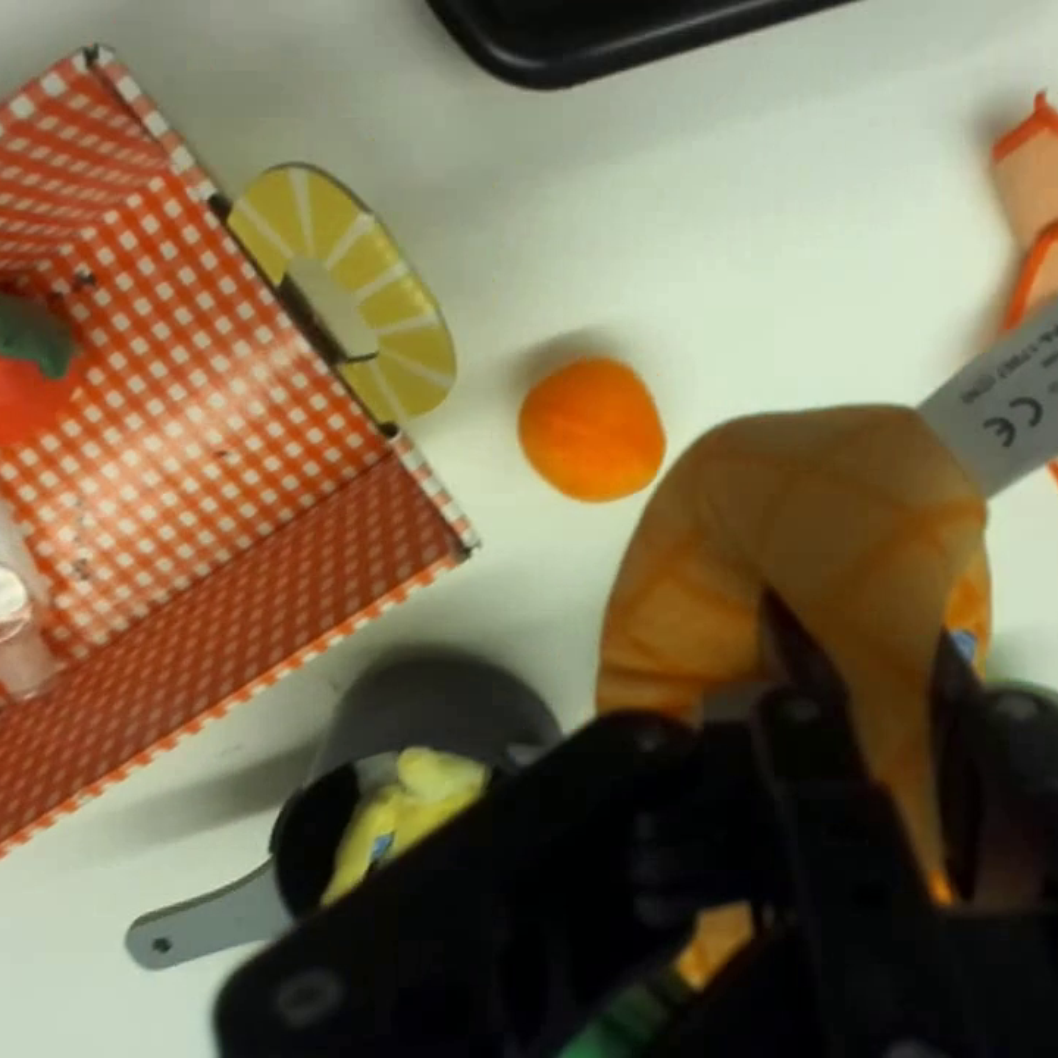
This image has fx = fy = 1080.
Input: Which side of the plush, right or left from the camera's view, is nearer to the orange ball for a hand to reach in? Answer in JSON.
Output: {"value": "left"}
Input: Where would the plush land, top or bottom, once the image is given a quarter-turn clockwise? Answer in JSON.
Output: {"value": "bottom"}
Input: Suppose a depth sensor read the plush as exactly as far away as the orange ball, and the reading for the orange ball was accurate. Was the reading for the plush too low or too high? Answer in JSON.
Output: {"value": "too high"}
